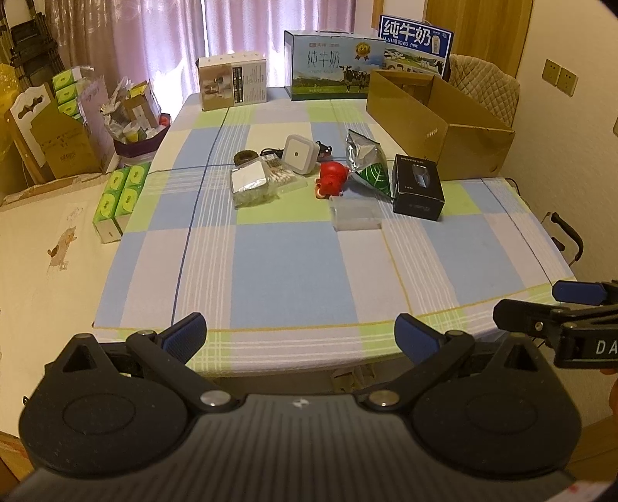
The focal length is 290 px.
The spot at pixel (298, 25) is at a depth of 129.2 cm.
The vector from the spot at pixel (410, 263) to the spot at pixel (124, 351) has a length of 37.2 cm.
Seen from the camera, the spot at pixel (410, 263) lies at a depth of 38.5 cm.
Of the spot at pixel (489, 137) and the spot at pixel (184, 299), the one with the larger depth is the spot at pixel (489, 137).
